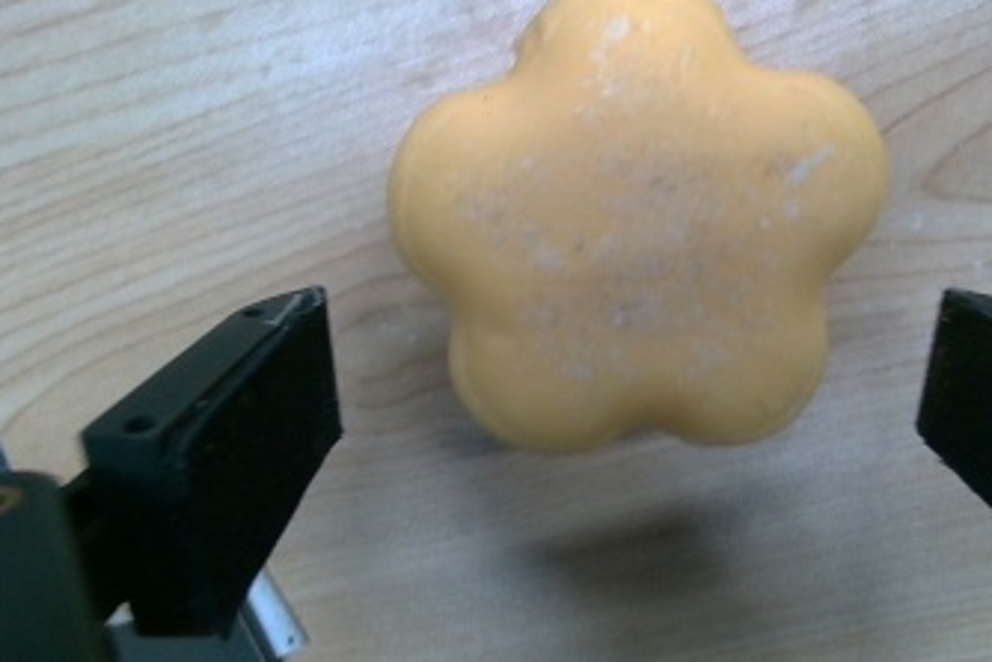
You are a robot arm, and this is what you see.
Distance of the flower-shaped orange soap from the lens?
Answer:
approximately 7.5cm
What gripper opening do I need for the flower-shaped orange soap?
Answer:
approximately 5.8cm
